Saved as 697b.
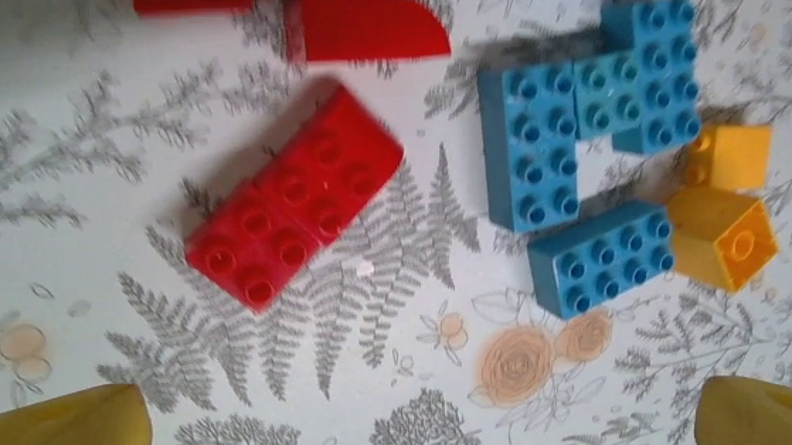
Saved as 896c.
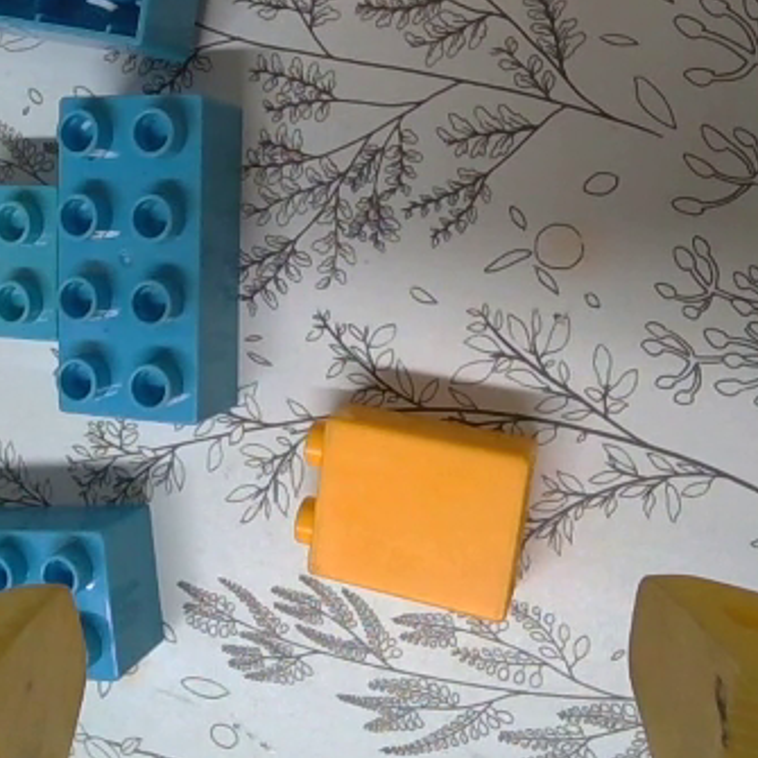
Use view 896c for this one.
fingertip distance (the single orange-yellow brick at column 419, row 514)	7.0 centimeters
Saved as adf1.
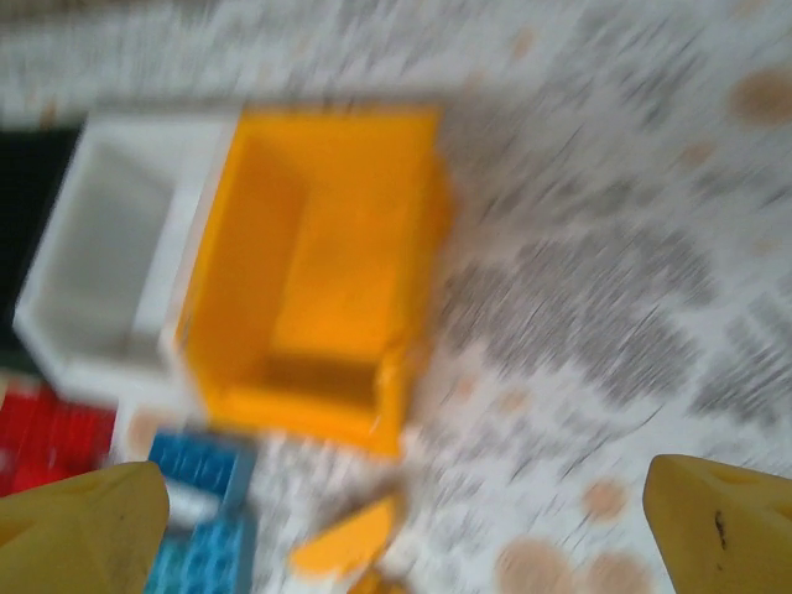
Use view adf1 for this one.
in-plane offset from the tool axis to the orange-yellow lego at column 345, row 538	left 2.8 centimeters; down 14.7 centimeters
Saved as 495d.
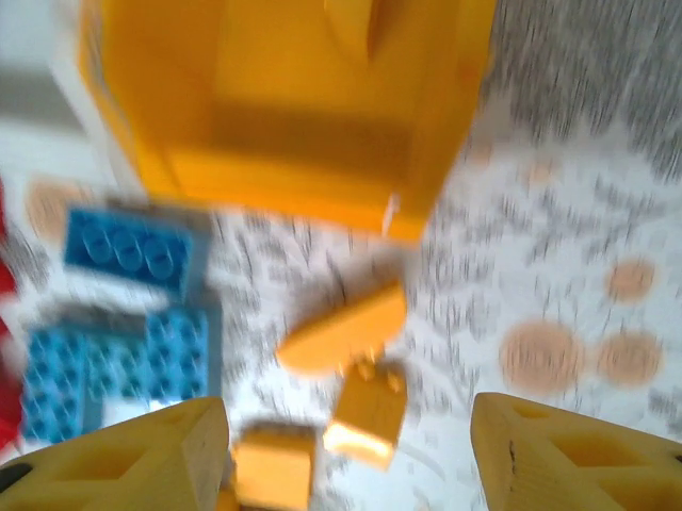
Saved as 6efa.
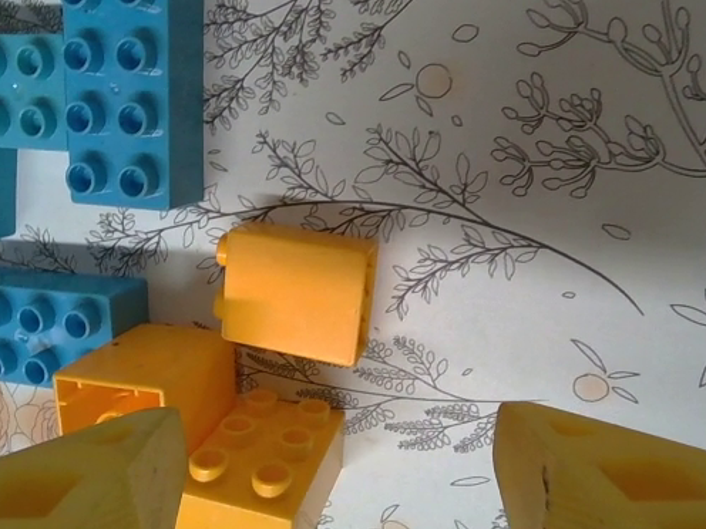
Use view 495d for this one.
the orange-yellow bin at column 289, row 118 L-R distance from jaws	left 2.6 centimeters
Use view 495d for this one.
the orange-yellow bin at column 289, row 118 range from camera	20.0 centimeters
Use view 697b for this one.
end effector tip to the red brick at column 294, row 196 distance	10.1 centimeters
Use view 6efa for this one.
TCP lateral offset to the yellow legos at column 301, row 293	left 0.9 centimeters
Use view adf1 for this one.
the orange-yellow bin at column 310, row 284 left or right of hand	left
